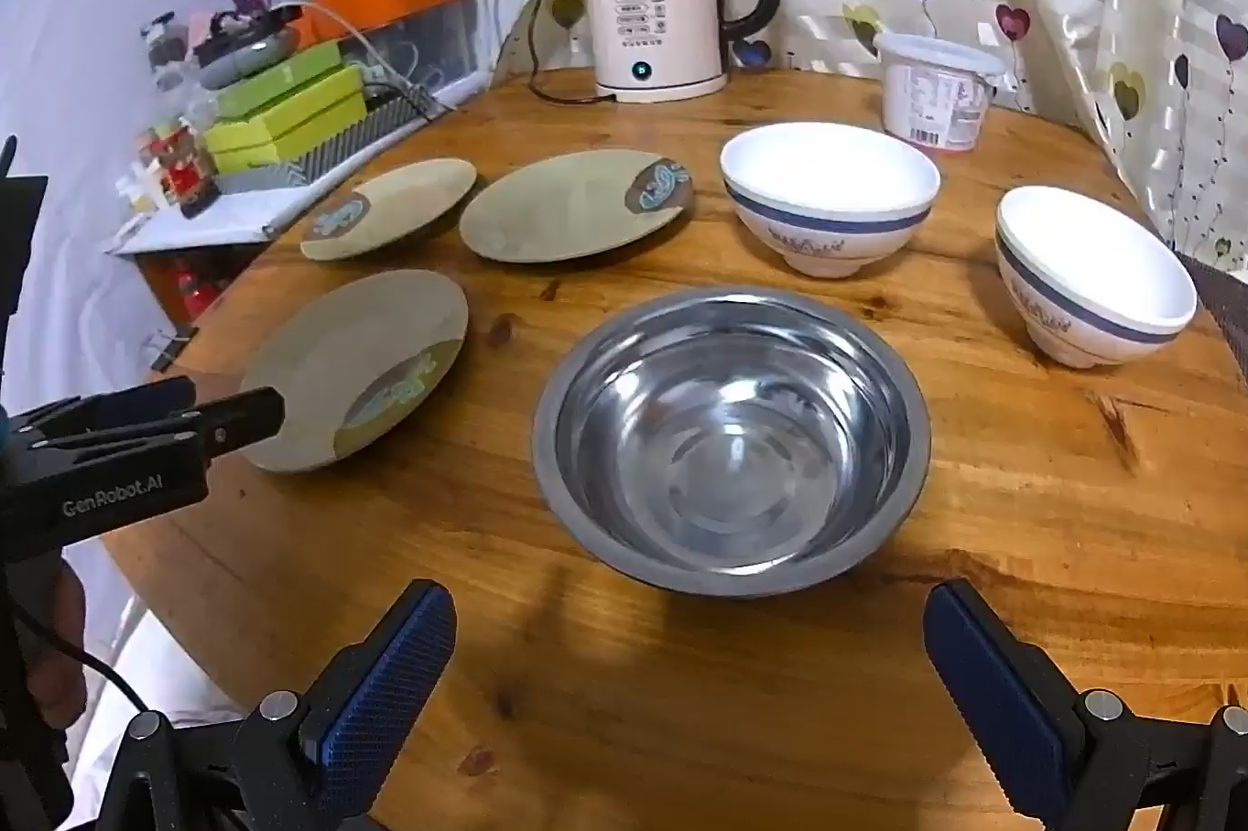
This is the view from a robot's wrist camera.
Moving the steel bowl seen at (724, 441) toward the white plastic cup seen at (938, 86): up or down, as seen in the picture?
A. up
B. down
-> A.
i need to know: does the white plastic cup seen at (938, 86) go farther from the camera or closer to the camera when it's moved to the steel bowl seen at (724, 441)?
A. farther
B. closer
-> B.
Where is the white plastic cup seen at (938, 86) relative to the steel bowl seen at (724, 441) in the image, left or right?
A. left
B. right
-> B.
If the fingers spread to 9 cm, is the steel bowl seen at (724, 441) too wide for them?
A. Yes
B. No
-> A.
